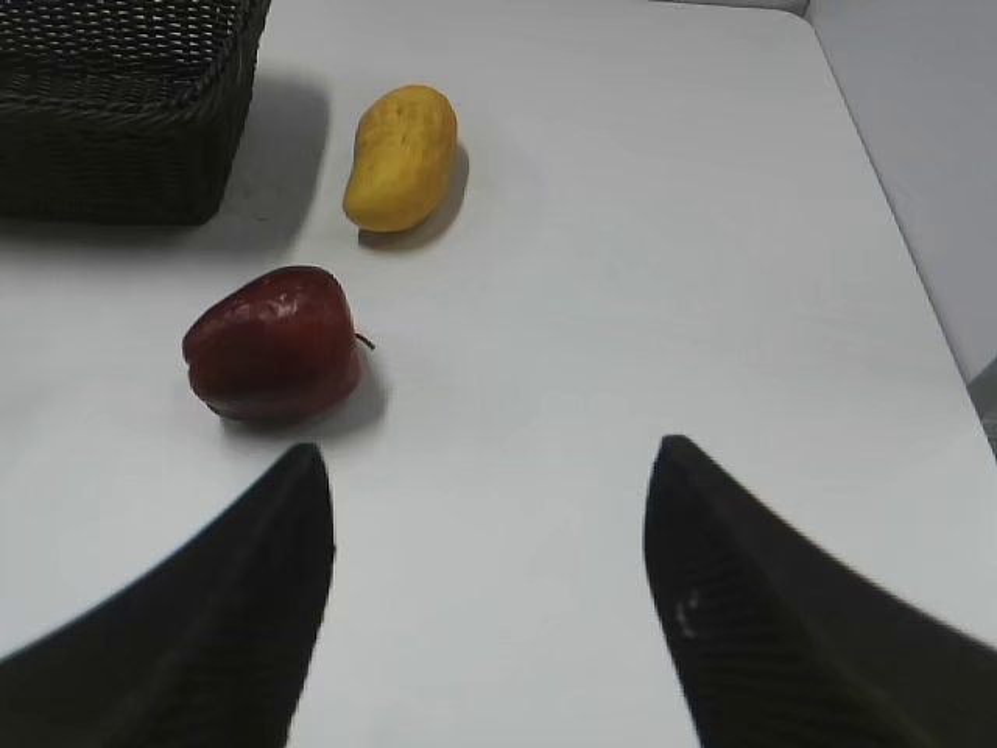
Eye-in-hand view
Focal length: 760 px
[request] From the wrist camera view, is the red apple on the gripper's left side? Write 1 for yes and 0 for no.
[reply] 1
